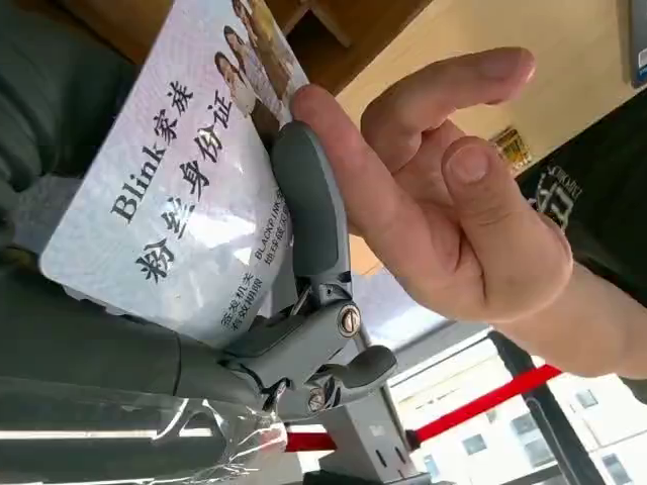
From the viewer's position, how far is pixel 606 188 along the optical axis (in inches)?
29.29

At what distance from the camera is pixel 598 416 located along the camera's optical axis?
2781 mm

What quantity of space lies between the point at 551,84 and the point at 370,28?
33.3 cm

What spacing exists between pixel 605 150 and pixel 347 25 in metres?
0.726

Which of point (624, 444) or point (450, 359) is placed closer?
point (624, 444)

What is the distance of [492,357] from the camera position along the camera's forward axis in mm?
3319

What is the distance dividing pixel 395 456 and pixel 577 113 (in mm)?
1002

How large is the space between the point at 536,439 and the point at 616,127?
9.486 feet

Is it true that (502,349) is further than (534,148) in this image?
Yes

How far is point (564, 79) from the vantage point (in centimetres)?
44.8

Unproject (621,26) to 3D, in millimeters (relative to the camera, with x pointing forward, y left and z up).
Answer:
(407, -277, 201)

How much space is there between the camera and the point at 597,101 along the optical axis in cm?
50.0

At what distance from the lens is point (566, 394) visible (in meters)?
2.932

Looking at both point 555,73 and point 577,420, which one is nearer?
point 555,73

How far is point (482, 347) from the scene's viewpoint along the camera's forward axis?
3.374m

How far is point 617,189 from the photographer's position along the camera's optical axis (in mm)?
728

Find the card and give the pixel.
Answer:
(183, 192)

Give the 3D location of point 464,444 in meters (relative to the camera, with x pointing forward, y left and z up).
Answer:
(3.249, -1.052, -1.508)
